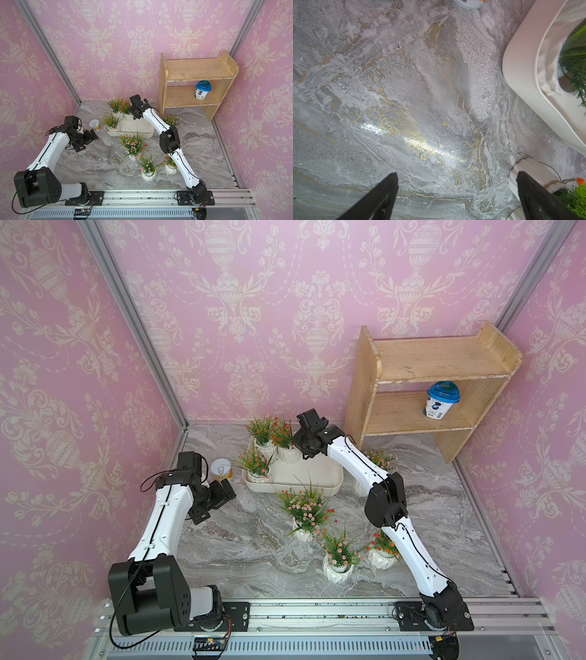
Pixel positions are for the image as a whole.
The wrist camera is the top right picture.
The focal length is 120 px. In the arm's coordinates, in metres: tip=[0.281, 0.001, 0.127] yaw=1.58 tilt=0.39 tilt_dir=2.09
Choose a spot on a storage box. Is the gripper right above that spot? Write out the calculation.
Storage box: at (521, 72)
Spot straight below the gripper: (434, 121)
Error right in the image ~ 0.109 m
Error up in the image ~ 0.071 m
Image right, in the arm's axes = (cos(yaw), sin(yaw)) = (cos(1.58), sin(1.58)) = (-0.009, 1.000)
Image up, in the arm's axes = (-sin(yaw), cos(yaw)) = (-1.000, -0.009)
Move = error right * image right + error up * image up = 0.109 * (-0.009, 1.000) + 0.071 * (-1.000, -0.009) = (-0.072, 0.108) m
Target = tip + move = (0.281, 0.001) + (-0.072, 0.108) = (0.209, 0.109) m
Distance to move = sqrt((-0.072)**2 + 0.108**2) = 0.130 m
Lined up (within 0.02 m)? 0.130 >= 0.02, so no
